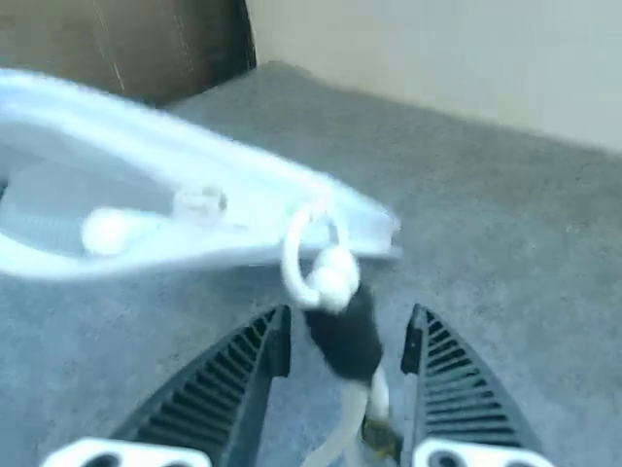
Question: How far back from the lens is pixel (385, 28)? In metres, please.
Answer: I'd estimate 0.472 m.

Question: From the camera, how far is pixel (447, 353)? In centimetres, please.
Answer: That's 9.8 cm.

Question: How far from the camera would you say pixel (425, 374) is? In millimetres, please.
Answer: About 93 mm.

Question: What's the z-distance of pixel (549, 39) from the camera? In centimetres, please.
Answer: I'd estimate 35.4 cm.

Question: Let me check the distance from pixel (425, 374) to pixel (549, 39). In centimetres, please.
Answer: Straight line: 35.9 cm.

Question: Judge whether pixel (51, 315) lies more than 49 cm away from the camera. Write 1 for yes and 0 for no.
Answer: 0

